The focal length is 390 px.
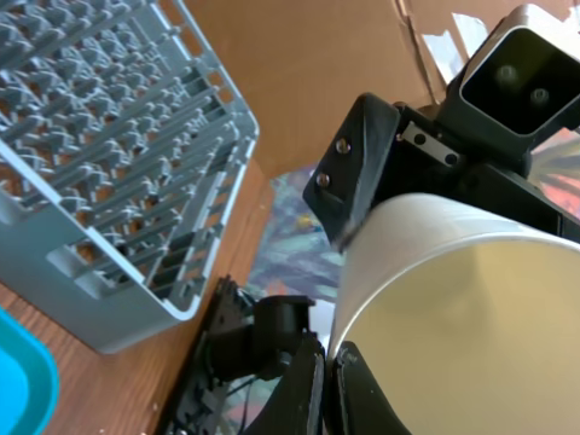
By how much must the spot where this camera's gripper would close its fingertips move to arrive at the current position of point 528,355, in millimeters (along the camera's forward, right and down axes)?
(12, 60, 6)

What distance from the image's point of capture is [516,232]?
74 millimetres

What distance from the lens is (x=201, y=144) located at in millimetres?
688

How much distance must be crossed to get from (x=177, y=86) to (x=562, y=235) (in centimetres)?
64.8

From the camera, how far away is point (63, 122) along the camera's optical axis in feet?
1.513

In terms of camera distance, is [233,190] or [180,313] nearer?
[180,313]

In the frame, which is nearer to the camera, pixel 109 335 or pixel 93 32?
pixel 109 335

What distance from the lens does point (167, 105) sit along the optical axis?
64.5 centimetres

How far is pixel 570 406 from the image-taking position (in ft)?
0.303

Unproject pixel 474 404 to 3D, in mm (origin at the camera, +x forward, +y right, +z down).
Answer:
(110, 54, 55)

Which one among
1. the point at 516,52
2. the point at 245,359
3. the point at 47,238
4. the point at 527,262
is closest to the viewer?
the point at 527,262

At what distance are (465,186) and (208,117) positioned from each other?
0.609m

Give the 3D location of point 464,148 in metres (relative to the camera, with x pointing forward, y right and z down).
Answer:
(0.203, 0.094, -0.037)

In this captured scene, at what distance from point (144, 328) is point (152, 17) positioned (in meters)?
0.518

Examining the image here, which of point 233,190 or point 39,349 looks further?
point 233,190

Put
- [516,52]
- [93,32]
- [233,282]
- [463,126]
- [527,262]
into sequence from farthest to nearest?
1. [233,282]
2. [93,32]
3. [463,126]
4. [516,52]
5. [527,262]

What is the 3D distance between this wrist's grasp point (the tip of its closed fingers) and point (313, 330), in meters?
0.381

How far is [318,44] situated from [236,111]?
0.751 feet

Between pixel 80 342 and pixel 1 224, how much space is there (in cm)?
14.3

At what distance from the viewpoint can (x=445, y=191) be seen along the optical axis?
20.9cm

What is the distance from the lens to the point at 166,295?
0.446 m

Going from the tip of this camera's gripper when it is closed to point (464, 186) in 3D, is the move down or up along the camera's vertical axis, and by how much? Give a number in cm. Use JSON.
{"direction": "up", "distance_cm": 5.0}

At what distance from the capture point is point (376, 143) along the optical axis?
0.172 m

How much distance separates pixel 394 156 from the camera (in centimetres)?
21.8

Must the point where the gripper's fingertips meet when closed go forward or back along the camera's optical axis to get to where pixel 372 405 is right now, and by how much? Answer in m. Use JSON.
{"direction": "back", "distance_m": 0.034}

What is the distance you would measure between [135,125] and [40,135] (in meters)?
0.145

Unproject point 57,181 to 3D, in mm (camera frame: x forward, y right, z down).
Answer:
(439, -245, -38)
